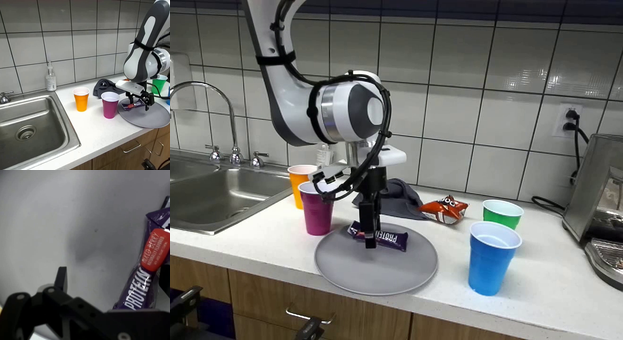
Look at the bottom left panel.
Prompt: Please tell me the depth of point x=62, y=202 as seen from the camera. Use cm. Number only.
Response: 16.3

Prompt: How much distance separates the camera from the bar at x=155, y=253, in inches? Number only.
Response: 5.7

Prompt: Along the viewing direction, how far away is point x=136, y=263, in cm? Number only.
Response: 17.7

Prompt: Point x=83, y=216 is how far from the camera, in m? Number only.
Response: 0.168

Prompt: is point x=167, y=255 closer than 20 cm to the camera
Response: Yes.

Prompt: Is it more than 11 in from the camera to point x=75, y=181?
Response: No.

